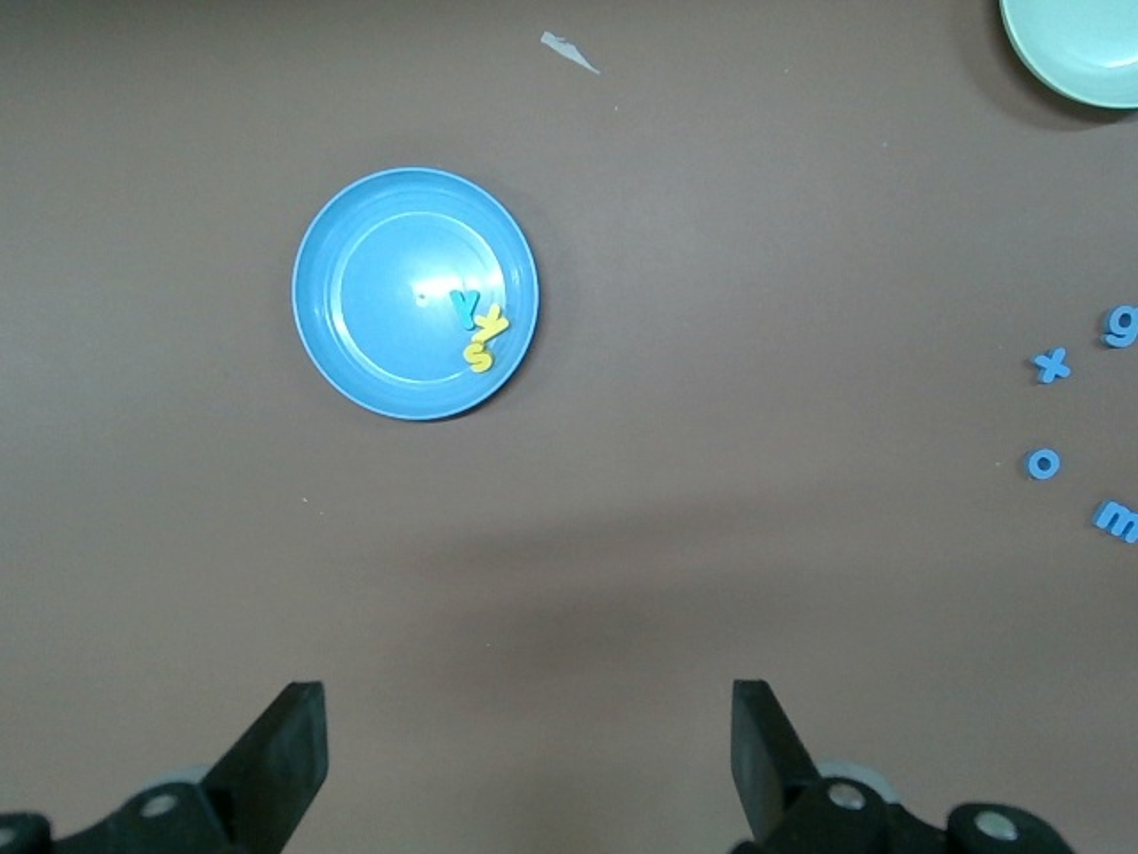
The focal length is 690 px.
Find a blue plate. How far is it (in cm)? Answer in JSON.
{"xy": [413, 248], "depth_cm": 56.1}
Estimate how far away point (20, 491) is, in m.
0.604
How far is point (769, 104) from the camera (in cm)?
54.5
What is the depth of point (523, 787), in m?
0.616
